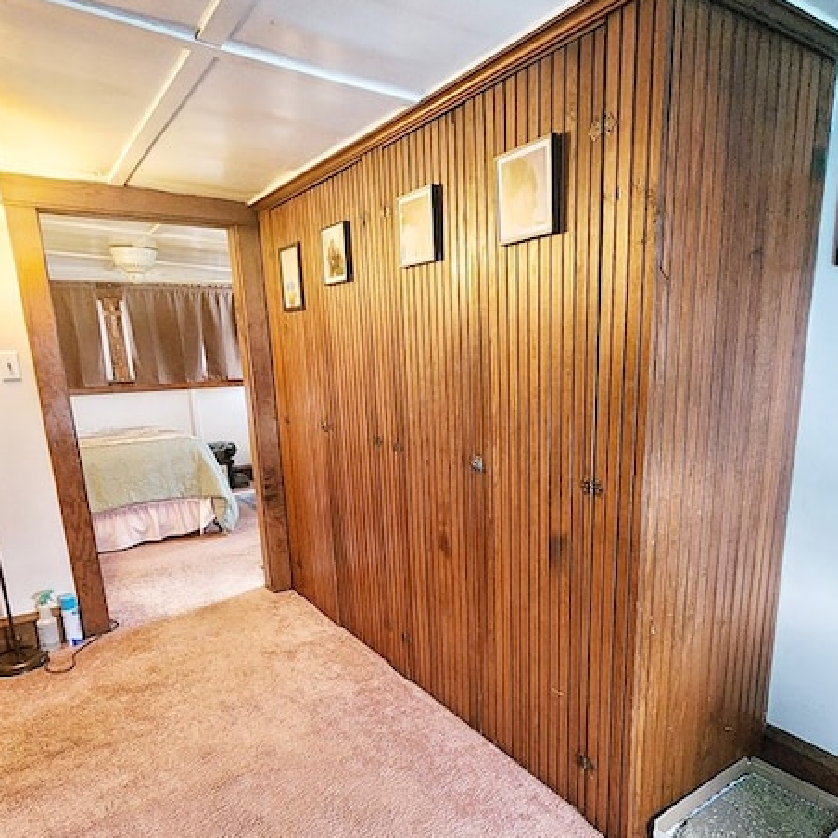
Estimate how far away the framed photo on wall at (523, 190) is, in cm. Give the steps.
Edges: (528, 143), (527, 241)
Physical span ≈ 26.8 cm
Span in the image = √((528 − 527)² + (241 − 143)²) = 98 px
Focal length ≈ 620 px
Depth = focal length × physical span ÷ span in the image = 620 × 26.8 ÷ 98 = 169.6 cm
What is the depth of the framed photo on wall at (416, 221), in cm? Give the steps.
Edges: (418, 188), (421, 266)
Physical span ≈ 26.7 cm
Span in the image = √((421 − 418)² + (266 − 188)²) = 78 px
Depth = focal length × physical span ÷ span in the image = 620 × 26.7 ÷ 78 = 212.2 cm
